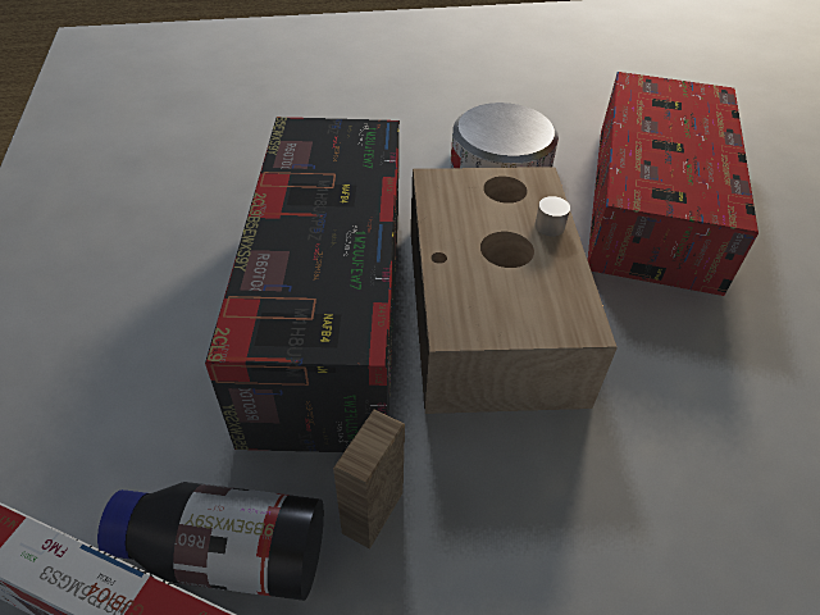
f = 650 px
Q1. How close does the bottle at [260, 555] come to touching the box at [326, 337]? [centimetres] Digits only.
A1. 3.4

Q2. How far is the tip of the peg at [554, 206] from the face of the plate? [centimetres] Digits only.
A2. 1.6

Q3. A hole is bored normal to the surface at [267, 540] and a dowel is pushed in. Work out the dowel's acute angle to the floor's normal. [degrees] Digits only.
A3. 19

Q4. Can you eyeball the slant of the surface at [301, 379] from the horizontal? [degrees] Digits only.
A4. 90

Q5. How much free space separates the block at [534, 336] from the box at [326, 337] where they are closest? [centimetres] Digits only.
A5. 1.0

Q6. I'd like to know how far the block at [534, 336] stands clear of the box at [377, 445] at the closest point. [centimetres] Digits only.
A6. 5.0

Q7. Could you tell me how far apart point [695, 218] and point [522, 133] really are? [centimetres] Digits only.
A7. 16.1

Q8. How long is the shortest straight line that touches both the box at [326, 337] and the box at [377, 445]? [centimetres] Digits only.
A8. 1.6

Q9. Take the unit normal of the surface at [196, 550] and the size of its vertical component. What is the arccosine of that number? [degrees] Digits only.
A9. 39

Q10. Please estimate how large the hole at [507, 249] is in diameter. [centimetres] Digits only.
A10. 3.3

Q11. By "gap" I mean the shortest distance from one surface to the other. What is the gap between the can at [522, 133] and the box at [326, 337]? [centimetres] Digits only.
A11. 6.4

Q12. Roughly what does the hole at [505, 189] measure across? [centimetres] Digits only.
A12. 2.9

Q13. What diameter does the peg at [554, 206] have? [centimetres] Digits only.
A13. 1.9

